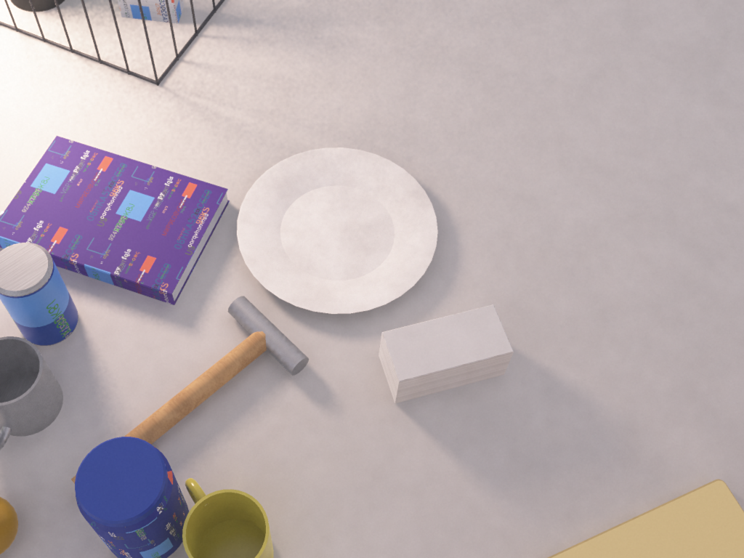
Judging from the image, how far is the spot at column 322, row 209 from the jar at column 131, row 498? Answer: 46.9 cm
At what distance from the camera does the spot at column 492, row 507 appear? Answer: 94.1 cm
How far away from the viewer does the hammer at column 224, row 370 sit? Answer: 98.0 cm
